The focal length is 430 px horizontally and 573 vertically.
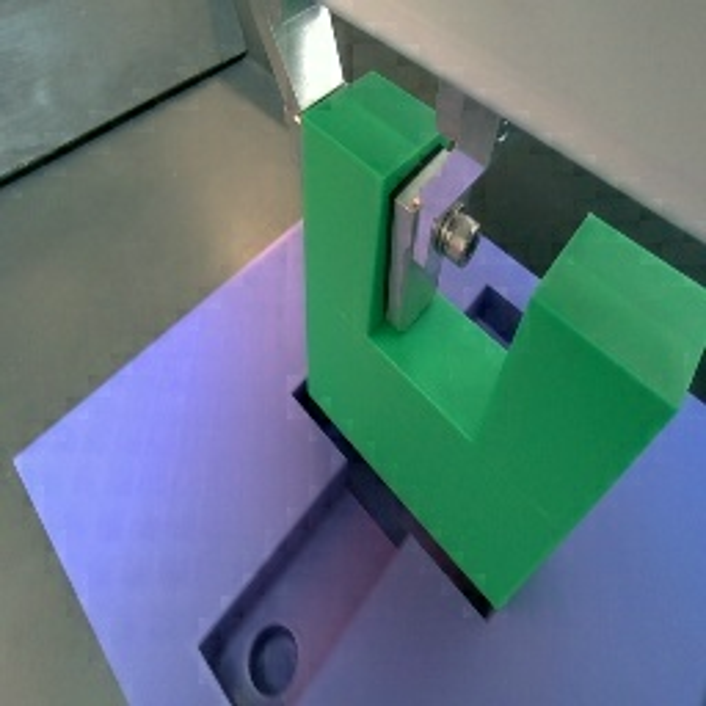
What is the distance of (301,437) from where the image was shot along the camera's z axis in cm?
18.5

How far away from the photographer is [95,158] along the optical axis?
356 millimetres

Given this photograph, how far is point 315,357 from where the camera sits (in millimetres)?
171

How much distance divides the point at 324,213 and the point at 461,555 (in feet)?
0.339

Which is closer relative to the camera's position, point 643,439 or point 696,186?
point 696,186

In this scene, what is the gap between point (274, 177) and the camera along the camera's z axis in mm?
351

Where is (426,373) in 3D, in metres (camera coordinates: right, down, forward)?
(0.025, 0.005, 0.136)

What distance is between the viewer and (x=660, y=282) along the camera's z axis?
93mm

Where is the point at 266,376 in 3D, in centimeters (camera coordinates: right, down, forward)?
(-3.6, 0.8, 19.8)

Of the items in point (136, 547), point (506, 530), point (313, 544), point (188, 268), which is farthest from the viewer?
point (188, 268)

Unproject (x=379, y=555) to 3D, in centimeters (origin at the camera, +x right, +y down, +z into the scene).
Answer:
(1.5, 6.5, 18.3)

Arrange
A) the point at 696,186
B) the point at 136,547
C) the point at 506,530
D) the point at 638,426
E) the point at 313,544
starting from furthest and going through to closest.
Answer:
the point at 313,544
the point at 136,547
the point at 506,530
the point at 638,426
the point at 696,186

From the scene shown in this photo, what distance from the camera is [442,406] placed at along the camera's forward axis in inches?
5.12

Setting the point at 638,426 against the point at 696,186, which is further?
the point at 638,426

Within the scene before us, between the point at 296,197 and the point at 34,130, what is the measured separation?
0.217m

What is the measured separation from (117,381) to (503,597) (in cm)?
17.3

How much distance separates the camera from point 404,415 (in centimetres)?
14.5

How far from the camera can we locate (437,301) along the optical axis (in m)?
0.150

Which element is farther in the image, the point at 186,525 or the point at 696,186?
the point at 186,525

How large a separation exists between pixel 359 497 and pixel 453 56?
0.149 m

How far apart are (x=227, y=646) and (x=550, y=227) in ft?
0.898

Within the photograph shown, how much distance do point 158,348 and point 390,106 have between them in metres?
0.139

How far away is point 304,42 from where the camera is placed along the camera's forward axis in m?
0.124
